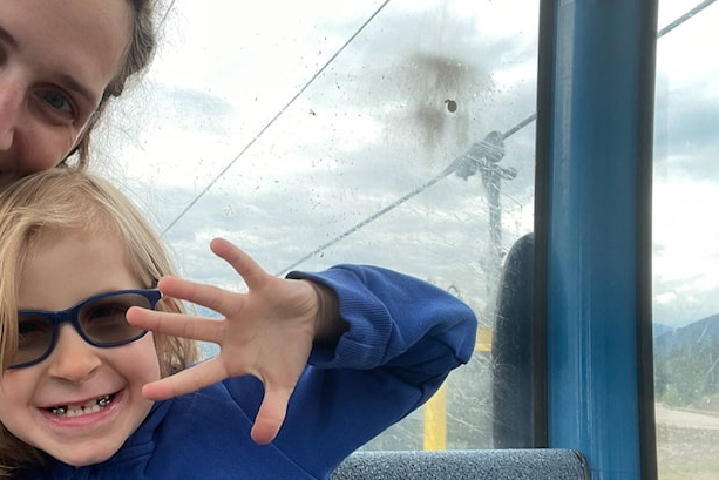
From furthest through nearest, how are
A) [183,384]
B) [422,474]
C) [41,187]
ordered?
[422,474]
[41,187]
[183,384]

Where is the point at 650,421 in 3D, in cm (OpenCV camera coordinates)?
(54, 34, 147)

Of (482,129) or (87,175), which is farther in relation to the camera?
(482,129)

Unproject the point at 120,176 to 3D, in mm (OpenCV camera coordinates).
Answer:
(-316, -84, 1000)

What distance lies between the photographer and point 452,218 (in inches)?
58.1

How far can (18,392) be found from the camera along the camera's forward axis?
660mm

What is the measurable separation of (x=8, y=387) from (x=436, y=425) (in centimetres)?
94

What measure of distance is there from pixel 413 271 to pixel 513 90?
0.42 m

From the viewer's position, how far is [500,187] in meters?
1.55

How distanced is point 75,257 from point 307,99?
66 cm

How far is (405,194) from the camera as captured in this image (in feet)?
4.62

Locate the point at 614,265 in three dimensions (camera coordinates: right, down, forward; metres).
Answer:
(0.47, 0.05, 1.50)

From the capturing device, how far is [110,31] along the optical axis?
0.71m

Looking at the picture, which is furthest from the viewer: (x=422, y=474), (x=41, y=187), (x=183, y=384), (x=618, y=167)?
(x=618, y=167)

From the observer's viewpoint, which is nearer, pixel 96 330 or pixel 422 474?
pixel 96 330

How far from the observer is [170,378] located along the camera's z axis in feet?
1.91

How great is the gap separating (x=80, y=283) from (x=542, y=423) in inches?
43.5

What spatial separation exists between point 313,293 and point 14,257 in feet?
0.87

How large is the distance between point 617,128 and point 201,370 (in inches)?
44.5

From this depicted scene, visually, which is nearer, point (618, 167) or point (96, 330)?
point (96, 330)

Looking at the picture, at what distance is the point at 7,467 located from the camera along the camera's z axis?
710 mm

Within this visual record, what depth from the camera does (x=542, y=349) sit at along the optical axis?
156cm

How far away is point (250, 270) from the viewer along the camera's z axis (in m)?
0.61
